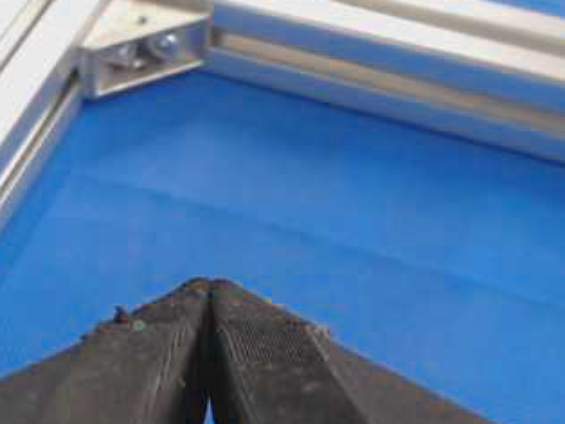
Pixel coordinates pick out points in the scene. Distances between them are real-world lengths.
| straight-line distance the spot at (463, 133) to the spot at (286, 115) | 5.1 centimeters |
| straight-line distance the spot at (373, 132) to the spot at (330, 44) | 2.8 centimeters |
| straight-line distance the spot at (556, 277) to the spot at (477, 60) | 6.4 centimeters |
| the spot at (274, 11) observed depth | 32.9 centimeters |
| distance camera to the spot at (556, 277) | 30.5 centimeters |
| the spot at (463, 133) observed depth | 33.5 centimeters |
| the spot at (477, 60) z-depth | 32.1 centimeters |
